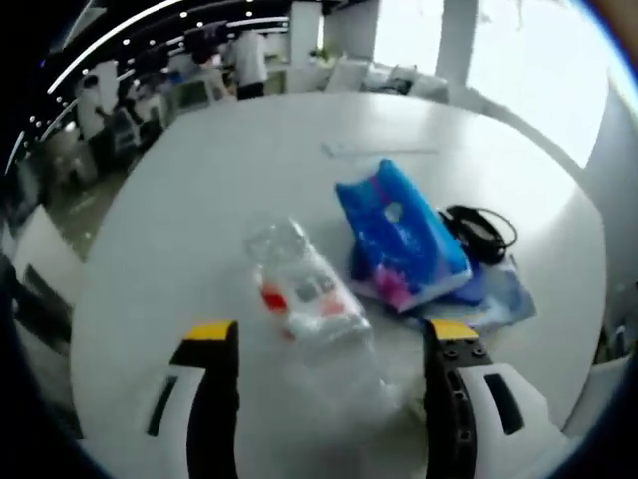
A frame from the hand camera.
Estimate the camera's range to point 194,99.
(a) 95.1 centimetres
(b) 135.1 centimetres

b

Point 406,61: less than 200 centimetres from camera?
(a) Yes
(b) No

b

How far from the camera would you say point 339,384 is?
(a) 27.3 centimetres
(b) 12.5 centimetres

b

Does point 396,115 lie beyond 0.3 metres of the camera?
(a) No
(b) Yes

b

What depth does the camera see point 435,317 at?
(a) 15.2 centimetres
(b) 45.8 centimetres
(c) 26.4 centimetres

a

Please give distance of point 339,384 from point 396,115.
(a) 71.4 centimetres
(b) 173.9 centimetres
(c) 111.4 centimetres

a

